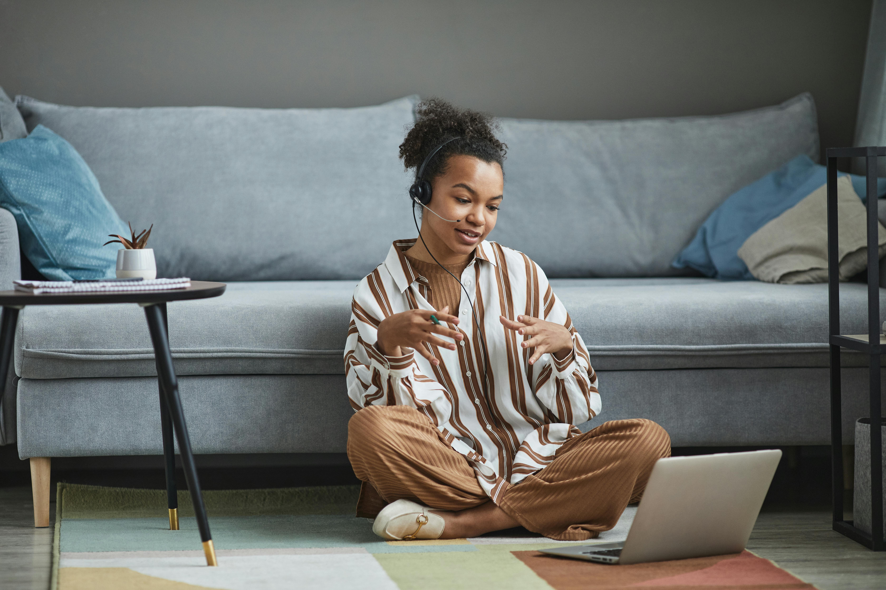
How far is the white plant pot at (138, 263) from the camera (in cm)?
489.4
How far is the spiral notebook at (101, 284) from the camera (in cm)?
475.0
